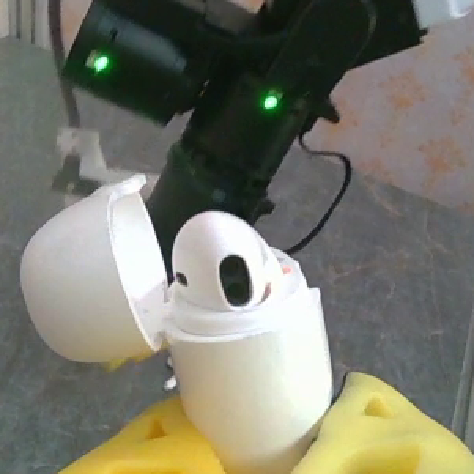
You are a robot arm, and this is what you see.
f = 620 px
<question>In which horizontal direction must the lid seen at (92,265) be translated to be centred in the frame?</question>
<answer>right</answer>
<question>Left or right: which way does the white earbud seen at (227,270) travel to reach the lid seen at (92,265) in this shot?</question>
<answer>left</answer>
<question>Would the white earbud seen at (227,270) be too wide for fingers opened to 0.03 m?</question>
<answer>No.</answer>
